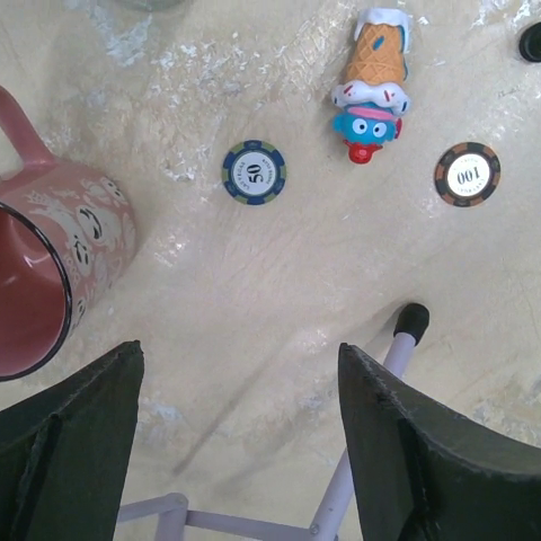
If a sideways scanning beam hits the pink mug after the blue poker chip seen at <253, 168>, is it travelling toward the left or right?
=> left
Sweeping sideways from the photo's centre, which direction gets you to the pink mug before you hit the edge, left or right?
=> left
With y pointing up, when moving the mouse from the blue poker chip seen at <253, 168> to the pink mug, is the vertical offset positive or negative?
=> negative
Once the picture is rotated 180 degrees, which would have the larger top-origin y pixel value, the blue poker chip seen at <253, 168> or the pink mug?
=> the blue poker chip
